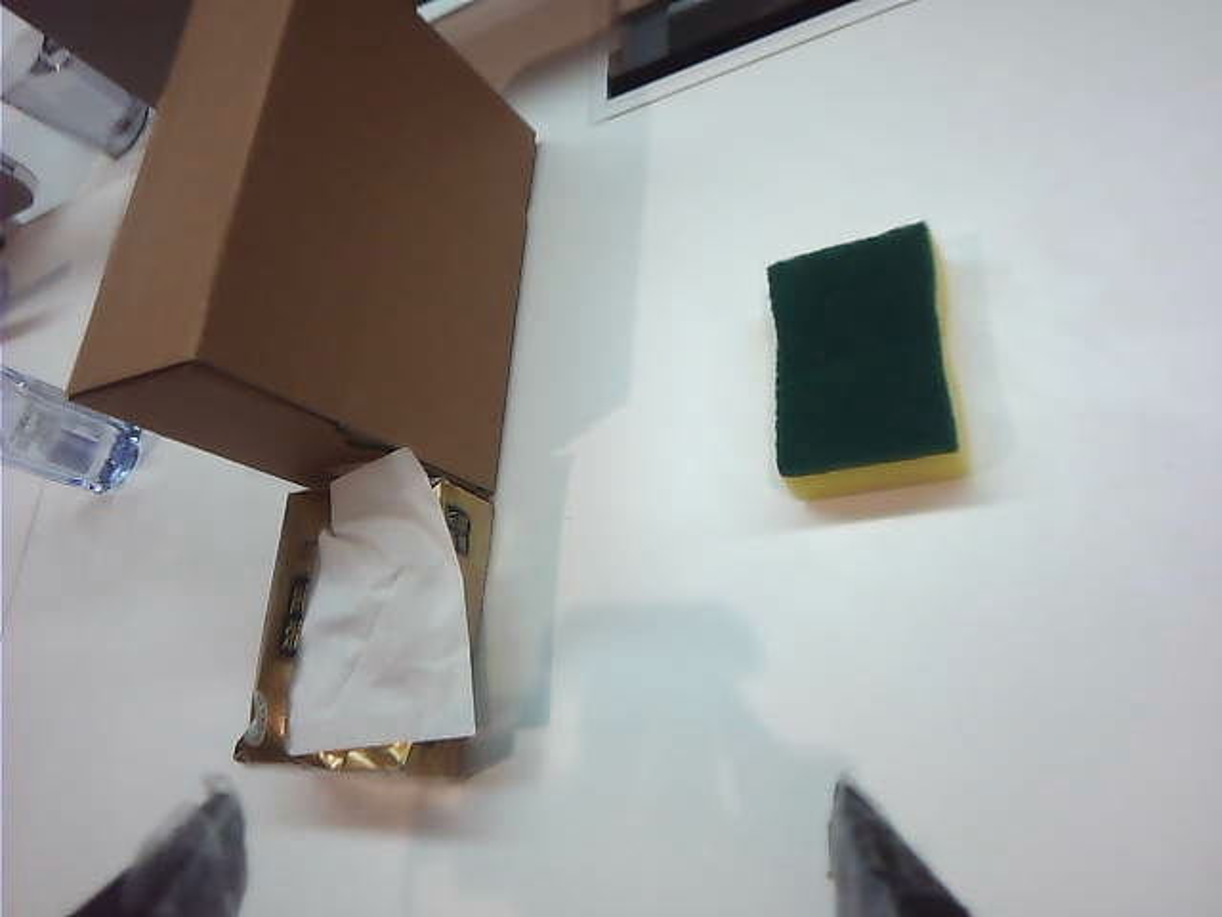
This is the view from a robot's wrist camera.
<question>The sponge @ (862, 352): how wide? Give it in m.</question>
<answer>0.067 meters.</answer>
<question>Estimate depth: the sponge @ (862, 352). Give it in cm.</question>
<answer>35.3 centimeters.</answer>
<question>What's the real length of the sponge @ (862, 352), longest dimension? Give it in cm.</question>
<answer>10.7 centimeters.</answer>
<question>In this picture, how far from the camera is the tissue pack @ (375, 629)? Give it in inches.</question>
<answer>15.4 inches.</answer>
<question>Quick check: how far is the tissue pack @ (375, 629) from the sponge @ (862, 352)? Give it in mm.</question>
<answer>244 millimeters.</answer>
